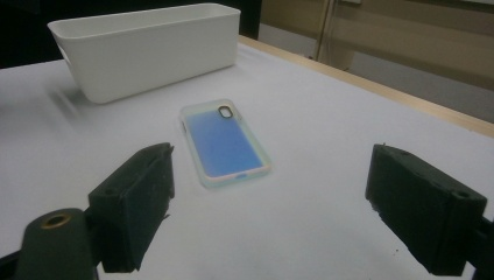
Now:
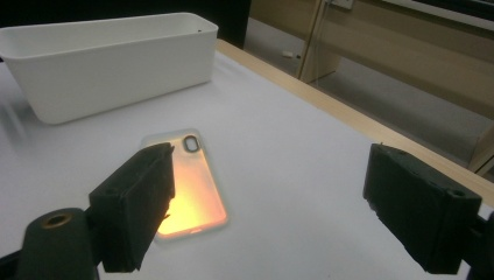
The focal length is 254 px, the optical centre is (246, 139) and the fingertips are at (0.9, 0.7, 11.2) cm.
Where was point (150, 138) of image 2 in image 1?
[188, 109]
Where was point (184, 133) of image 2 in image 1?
[218, 104]
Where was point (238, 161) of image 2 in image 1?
[271, 124]
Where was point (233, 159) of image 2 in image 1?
[266, 122]
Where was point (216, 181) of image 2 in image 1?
[252, 138]
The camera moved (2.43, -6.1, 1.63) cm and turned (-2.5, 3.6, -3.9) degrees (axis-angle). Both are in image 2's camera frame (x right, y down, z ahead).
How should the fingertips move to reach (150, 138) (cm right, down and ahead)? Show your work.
Match in image 1: (188, 109)
Lens distortion: small
Without the rotation = (188, 109) rotated by (2.5, -3.6, 3.9) degrees = (173, 93)
Disparity in y = 93 - 138 = -45 px
Pixels from centre = 93 - 139 = -46 px
Depth = (focal length * move down - pixels from centre * move ahead) / disparity = (254 * (-6.1) - (-46) * 1.63) / (-45) = (-1549.4 - (-74.98)) / (-45) = -1474.42 / (-45) = 32.8 cm
Right of the camera = (x - centre x) * depth / focal length = (150 - 246) * 32.8 / 254 = -12.4 cm
Down from the camera = (y - centre y) * depth / focal length = (138 - 139) * 32.8 / 254 = -0.1 cm
Offset = (right, down, depth) - fingertips = (-12.4, -0.1, 32.8) - (0.9, 0.7, 11.2) = (-13.3, -0.8, 21.6) cm
If I closed now, would that point be between the fingertips? no
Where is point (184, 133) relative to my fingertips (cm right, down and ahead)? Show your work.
Match in image 1: (218, 104)
Lens distortion: small
Without the rotation = (218, 104) rotated by (2.5, -3.6, 3.9) degrees = (204, 90)
Disparity in y = 90 - 133 = -43 px
Pixels from centre = 90 - 139 = -49 px
Depth = (focal length * move down - pixels from centre * move ahead) / disparity = (254 * (-6.1) - (-49) * 1.63) / (-43) = (-1549.4 - (-79.87)) / (-43) = -1469.53 / (-43) = 34.2 cm
Right of the camera = (x - centre x) * depth / focal length = (184 - 246) * 34.2 / 254 = -8.3 cm
Down from the camera = (y - centre y) * depth / focal length = (133 - 139) * 34.2 / 254 = -0.8 cm
Offset = (right, down, depth) - fingertips = (-8.3, -0.8, 34.2) - (0.9, 0.7, 11.2) = (-9.2, -1.5, 23.0) cm
If I closed now, would that point be between the fingertips? no
